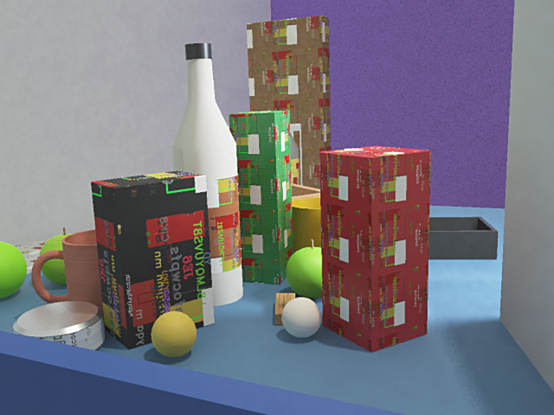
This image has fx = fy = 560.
[request] Compute the norm of the vector from the bottle near <215, 161> to the box near <264, 194>. Answer in millimetres.
[reply] 102mm
[request] the ball near <301, 317> vs the box near <264, 194>, which is further away
[reply] the box
[request] How far does the can near <64, 324> lie from the point of view of this shot? Answer in millimetres.
[reply] 519mm
